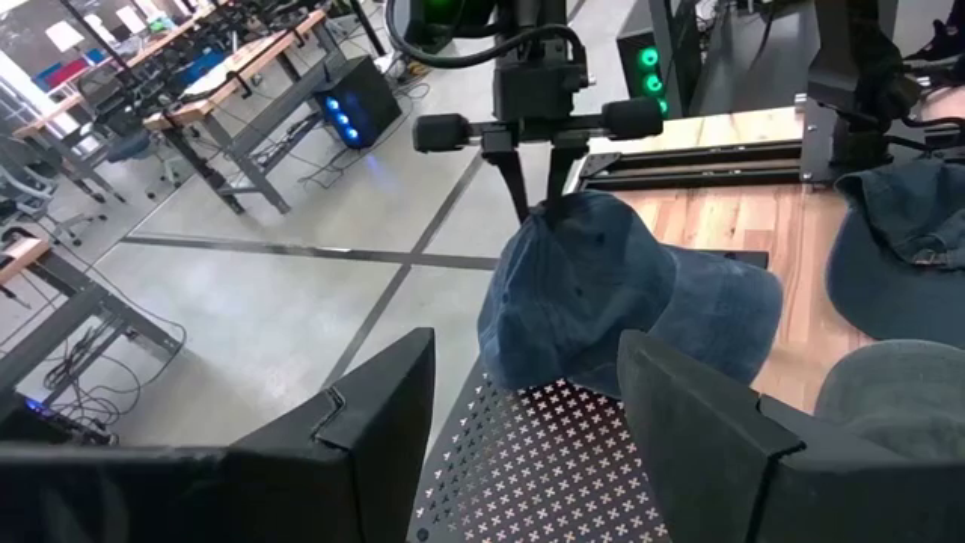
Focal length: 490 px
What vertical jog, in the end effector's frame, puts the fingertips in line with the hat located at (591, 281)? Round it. 8 centimeters down
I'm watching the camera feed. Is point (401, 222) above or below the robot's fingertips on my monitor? above
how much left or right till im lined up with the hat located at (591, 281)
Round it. 7 centimeters right
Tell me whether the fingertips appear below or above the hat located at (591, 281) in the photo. below
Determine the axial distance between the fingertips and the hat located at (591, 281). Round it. 27 centimeters
